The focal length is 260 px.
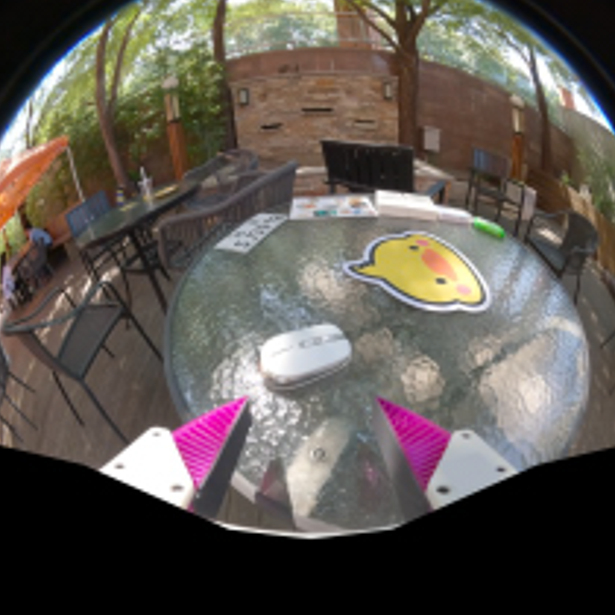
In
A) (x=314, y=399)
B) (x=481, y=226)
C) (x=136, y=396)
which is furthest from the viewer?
(x=136, y=396)

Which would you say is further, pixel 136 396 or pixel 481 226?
pixel 136 396

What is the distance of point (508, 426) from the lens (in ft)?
0.59

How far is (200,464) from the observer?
0.08 m

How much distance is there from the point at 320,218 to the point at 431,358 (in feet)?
1.37

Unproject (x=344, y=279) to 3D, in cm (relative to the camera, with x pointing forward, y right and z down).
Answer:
(38.4, 5.5, -4.2)

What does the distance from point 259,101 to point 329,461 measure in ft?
14.43

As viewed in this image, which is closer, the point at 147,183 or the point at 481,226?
the point at 481,226

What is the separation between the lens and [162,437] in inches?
3.46

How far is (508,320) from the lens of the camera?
29.0 cm

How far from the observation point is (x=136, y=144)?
2.69 m

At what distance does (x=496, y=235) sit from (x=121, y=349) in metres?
1.89

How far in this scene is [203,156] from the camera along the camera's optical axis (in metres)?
2.99

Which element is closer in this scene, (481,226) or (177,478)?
(177,478)

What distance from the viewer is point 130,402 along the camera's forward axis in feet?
3.33

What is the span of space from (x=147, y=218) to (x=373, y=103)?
3894 millimetres

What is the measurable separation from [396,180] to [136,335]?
172.1 cm

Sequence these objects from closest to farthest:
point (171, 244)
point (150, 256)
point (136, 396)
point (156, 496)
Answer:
1. point (156, 496)
2. point (171, 244)
3. point (136, 396)
4. point (150, 256)

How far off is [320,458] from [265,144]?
14.238ft

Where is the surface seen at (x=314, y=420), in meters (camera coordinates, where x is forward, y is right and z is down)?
(0.223, 0.007, 0.105)

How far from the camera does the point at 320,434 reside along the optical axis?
21.2 cm

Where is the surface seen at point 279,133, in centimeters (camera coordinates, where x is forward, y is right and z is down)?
(335.3, -45.0, -275.6)

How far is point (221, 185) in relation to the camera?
2.06 m
